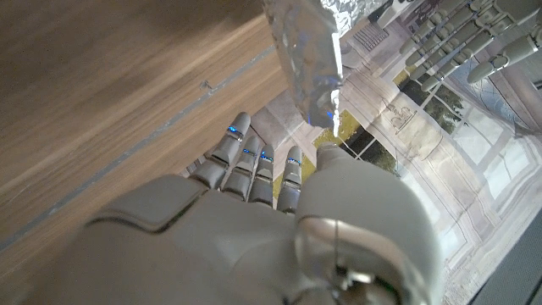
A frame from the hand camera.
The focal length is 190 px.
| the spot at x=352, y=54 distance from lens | 26 inches. |
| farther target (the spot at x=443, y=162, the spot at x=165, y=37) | The spot at x=443, y=162. |
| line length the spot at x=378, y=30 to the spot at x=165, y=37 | 31 inches. |
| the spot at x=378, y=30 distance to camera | 27 inches. |
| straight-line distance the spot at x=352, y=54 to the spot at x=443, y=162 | 17 inches. |
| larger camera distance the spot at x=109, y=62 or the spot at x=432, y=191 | The spot at x=432, y=191. |
